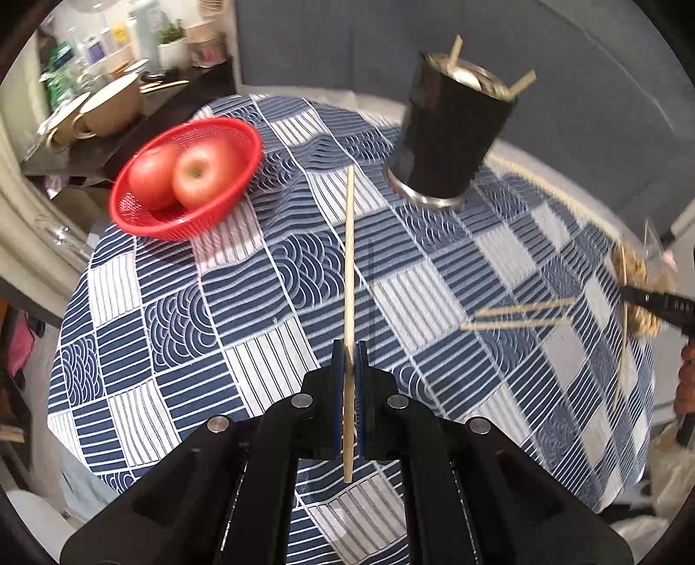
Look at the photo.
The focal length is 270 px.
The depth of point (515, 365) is 239mm.
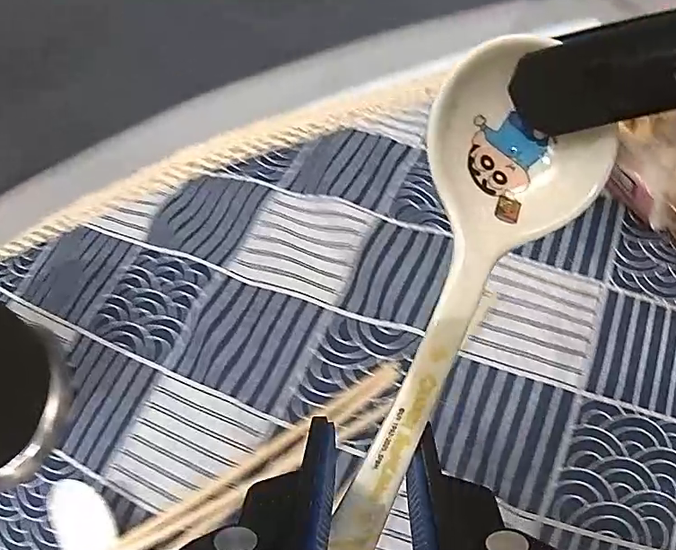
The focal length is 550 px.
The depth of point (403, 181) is 380mm.
